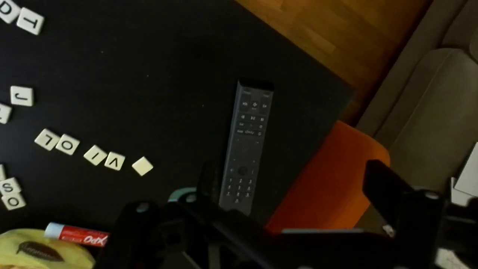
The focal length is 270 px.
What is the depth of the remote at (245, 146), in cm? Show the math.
Actual span ≈ 4.4 cm
Opposite edges: (228, 144), (262, 149)
Span in pixels = √((262 - 228)² + (149 - 144)²) = 34 px
Distance from the camera = focal length · actual span / span in pixels = 270 · 4.4 / 34 = 34.9 cm
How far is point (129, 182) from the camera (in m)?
0.353
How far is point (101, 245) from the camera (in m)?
0.357
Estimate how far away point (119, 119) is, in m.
0.325
